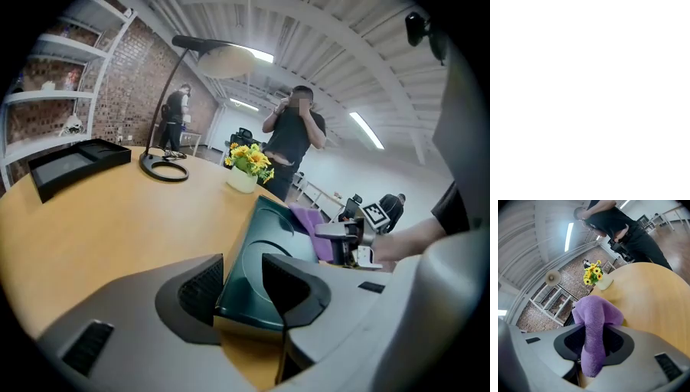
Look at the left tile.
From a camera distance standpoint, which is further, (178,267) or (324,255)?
(324,255)

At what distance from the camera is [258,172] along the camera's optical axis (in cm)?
42.4

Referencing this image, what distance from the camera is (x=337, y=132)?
3409 millimetres

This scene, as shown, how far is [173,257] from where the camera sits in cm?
14.8

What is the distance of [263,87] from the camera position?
2.801 meters

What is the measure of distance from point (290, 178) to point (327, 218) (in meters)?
3.820

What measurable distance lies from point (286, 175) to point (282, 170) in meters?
0.046

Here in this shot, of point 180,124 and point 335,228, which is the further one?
point 180,124

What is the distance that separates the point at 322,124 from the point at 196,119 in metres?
4.390

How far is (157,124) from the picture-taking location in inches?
76.10

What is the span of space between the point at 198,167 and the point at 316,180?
5.257 metres

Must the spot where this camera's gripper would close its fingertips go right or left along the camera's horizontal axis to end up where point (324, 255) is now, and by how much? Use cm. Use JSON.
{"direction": "right", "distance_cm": 16.6}

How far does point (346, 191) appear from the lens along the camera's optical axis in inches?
130.89

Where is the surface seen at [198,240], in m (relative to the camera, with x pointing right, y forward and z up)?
(-0.085, 0.195, -0.084)

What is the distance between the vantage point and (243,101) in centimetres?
386.0

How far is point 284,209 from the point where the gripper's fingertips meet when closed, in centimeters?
19.1

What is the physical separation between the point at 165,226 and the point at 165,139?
2.485 m

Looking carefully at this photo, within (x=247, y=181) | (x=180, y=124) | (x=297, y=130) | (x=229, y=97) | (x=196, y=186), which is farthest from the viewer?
(x=229, y=97)

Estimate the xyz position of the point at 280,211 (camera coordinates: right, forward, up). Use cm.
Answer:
(8.7, 27.5, -4.1)

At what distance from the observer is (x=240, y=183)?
450 mm

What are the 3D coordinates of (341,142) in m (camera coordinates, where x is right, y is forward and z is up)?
(3.912, 3.647, 2.112)

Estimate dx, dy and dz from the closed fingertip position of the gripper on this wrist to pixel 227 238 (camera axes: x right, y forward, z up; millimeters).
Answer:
(-45, 120, -37)

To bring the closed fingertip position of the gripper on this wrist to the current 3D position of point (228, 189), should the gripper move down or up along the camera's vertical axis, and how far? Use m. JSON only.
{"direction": "up", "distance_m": 0.074}

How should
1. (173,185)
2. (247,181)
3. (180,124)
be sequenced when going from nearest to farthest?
(173,185), (247,181), (180,124)

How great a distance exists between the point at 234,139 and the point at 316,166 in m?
4.374

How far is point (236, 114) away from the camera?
4.364 metres

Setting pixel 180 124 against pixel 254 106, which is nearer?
pixel 180 124
